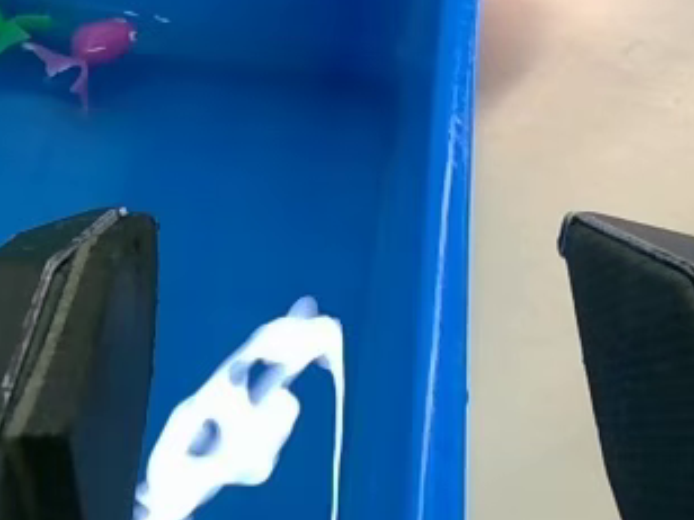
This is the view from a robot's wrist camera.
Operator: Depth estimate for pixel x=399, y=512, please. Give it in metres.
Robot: 0.151 metres from the camera.
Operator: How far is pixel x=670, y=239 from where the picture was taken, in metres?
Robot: 0.083 metres from the camera.
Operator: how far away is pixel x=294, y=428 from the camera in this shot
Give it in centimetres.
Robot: Somewhere near 22.1 centimetres.
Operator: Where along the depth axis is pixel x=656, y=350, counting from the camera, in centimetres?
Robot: Around 7.8 centimetres.
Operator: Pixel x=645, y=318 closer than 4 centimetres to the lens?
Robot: No.
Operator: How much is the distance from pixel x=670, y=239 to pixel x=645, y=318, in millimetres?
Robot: 8 millimetres
